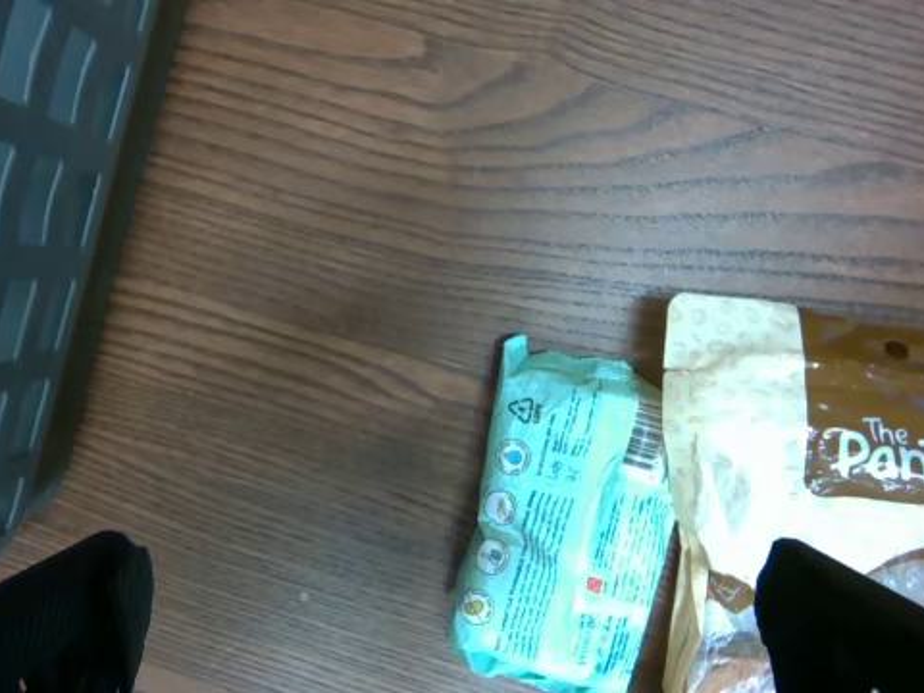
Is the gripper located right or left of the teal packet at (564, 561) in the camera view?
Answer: Left.
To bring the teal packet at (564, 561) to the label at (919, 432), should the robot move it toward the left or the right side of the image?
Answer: Right.
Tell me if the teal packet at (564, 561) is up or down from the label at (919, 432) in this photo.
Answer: Down.
